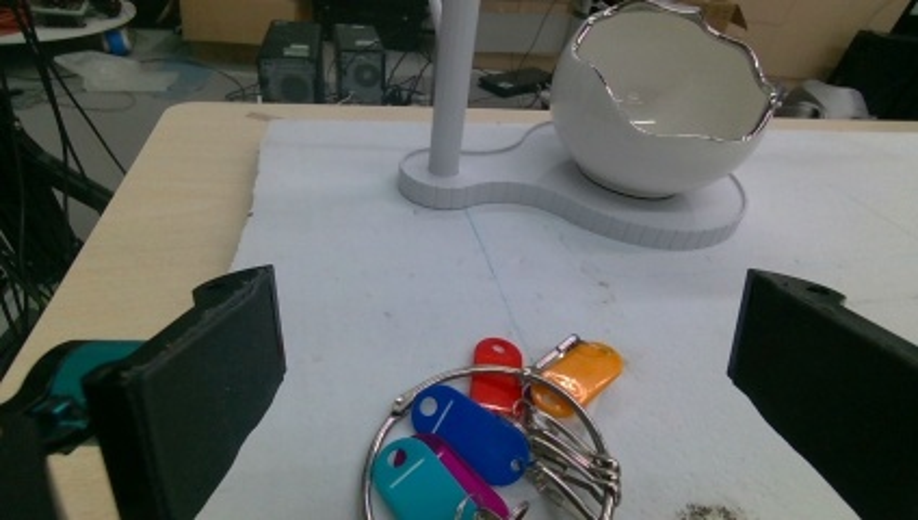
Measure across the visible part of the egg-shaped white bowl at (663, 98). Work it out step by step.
True size ≈ 12.5 cm
Edges: (572, 42), (738, 163)
Size in pixels = sqrt((738 - 572)^2 + (163 - 42)^2) = 205 px
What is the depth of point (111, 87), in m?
1.838
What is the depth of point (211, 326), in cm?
6.8
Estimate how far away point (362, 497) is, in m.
0.158
